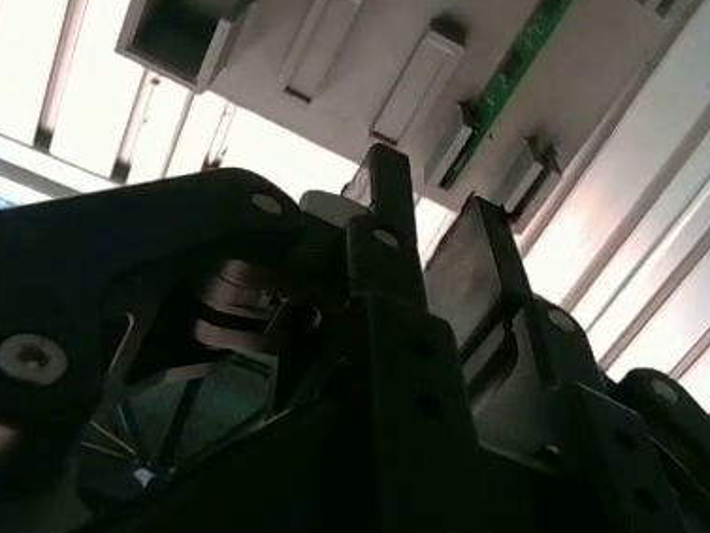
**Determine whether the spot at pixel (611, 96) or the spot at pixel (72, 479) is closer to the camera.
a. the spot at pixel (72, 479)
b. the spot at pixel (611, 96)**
a

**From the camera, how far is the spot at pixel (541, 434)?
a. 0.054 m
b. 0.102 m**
b

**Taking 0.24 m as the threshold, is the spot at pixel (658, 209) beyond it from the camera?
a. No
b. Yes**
b

